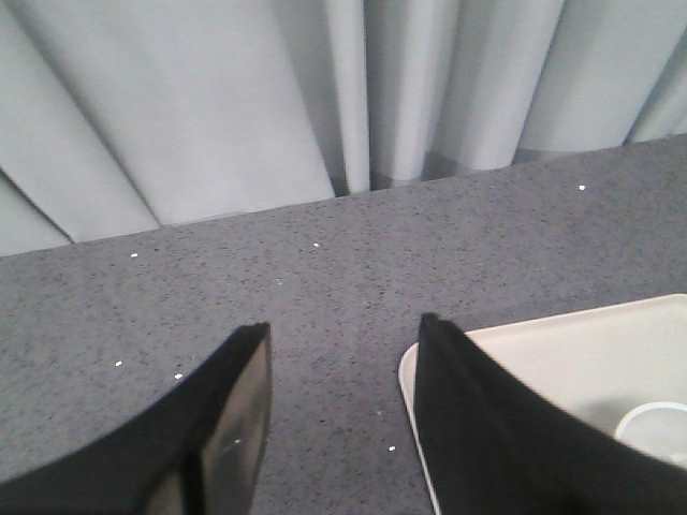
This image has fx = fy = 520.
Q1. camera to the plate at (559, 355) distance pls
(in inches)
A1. 18.5 in.

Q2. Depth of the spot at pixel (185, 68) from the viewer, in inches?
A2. 16.2 in.

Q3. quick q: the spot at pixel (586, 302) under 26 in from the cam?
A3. Yep.

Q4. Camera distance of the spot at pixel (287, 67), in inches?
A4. 17.3 in.

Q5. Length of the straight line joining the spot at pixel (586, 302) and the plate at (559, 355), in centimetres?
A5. 6.8 cm.

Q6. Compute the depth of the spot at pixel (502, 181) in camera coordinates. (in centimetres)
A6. 59.5 cm.

